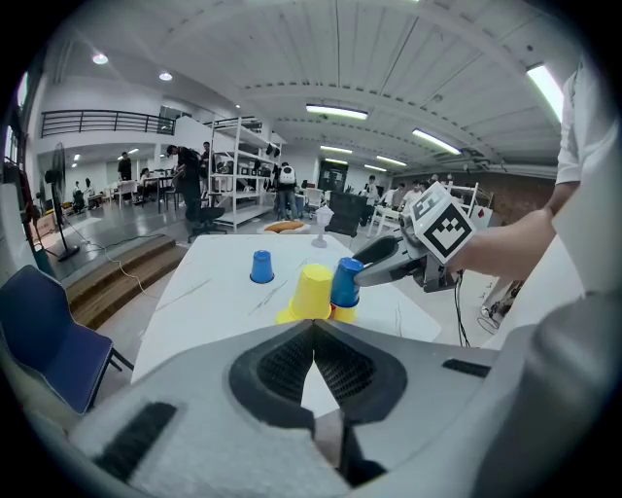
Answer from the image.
Input: Work out whether the spot at pixel x=186, y=231 or the spot at pixel x=426, y=338 is the more distant one.
Output: spot at pixel x=186, y=231
Input: Work out whether the spot at pixel x=431, y=207 or the spot at pixel x=313, y=148 is the more distant one.
Output: spot at pixel x=313, y=148
Input: Work out whether the spot at pixel x=424, y=269 or the spot at pixel x=332, y=152 is the more distant one.
Output: spot at pixel x=332, y=152
Input: I want to know how far the spot at pixel x=227, y=225 is from the camera. Answer in metres. Number only.
Output: 2.64
Input: Tell me how far it is between the spot at pixel x=426, y=338 and the spot at pixel x=431, y=207. Answer in metres. Number only.
Output: 0.34
